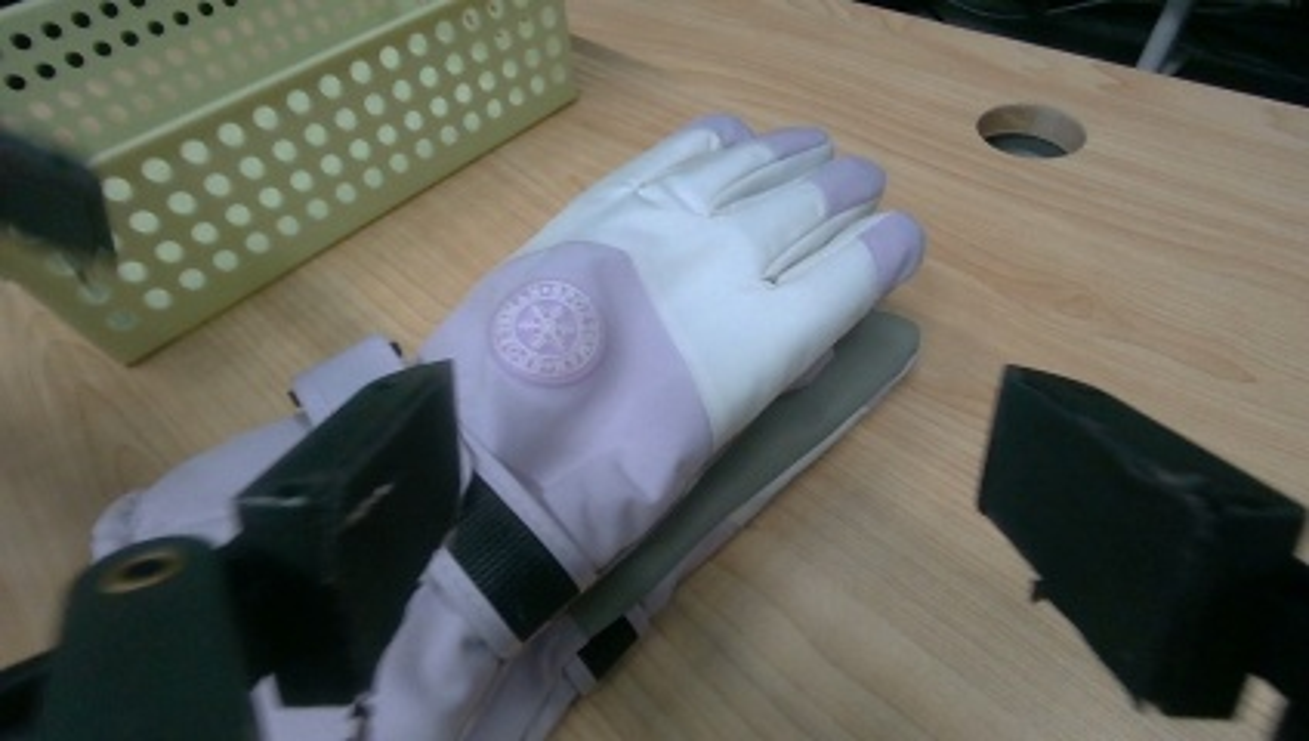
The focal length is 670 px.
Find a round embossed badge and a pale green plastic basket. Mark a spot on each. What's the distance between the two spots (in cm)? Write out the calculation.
Round embossed badge: at (547, 328), depth: about 17.0 cm
Pale green plastic basket: at (260, 115), depth: about 26.8 cm
Difference in the image plane: about 16.0 cm
Depth difference = 26.8 - 17.0 = 9.8 cm
Total distance = sqrt(difference in the image plane^2 + depth difference^2) = sqrt(16.0^2 + 9.8^2) = 18.8 cm
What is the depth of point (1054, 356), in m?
0.244
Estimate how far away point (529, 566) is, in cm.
14.5
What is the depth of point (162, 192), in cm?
25.6
